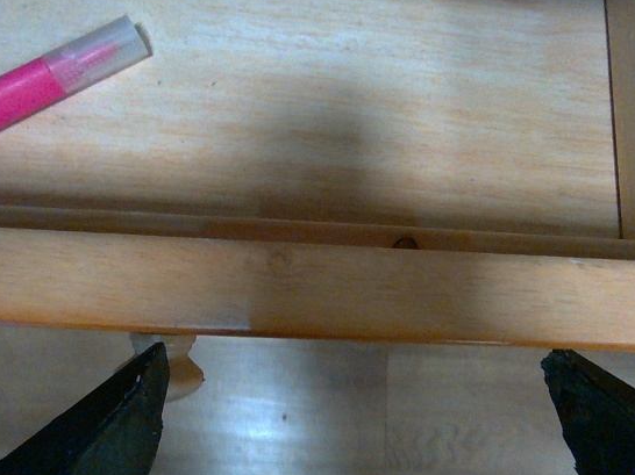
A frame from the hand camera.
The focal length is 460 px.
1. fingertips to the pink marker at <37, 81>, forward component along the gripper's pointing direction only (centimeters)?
10.9
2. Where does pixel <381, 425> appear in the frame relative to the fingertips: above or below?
below
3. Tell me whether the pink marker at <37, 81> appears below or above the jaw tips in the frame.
above
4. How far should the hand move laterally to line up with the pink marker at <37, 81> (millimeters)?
left: 114
